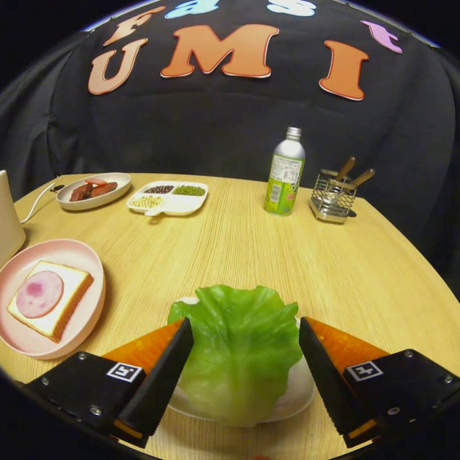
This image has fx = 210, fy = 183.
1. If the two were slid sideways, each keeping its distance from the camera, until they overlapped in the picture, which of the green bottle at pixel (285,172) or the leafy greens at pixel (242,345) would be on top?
the leafy greens
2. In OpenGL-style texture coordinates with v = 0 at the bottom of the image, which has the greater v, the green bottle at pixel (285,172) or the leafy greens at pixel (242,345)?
the green bottle
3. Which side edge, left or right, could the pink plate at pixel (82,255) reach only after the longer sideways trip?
right
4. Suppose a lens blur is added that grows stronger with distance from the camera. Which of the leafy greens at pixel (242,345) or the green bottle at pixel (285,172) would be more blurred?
the green bottle
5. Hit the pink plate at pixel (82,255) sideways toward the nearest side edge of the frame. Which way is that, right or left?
left
